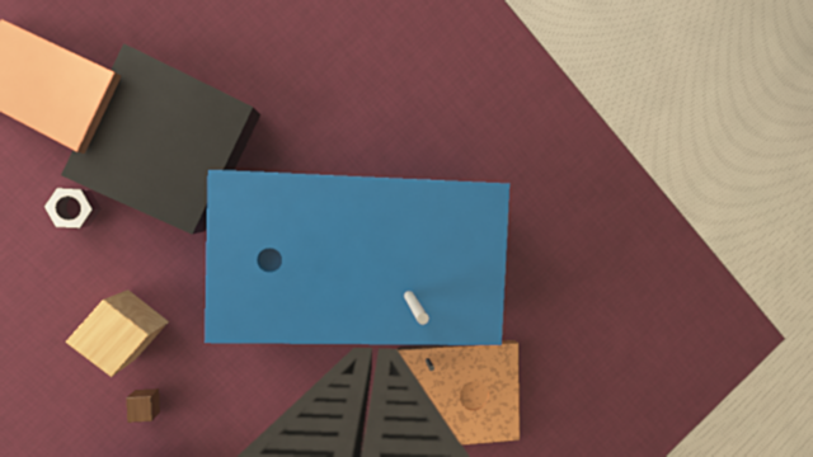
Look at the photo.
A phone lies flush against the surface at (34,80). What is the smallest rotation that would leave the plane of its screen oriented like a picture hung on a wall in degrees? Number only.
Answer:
71
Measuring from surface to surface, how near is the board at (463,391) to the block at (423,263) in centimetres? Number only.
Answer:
2.0
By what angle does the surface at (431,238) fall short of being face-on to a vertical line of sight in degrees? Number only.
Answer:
0
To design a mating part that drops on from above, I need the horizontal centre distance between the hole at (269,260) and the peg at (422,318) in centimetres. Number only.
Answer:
8.5
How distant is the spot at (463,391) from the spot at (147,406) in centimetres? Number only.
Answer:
22.8
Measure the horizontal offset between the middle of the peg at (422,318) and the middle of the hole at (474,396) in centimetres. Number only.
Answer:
10.9
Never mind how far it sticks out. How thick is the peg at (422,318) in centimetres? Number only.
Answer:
0.6
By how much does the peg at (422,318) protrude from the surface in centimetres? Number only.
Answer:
5.9
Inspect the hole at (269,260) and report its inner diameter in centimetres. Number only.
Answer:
1.5
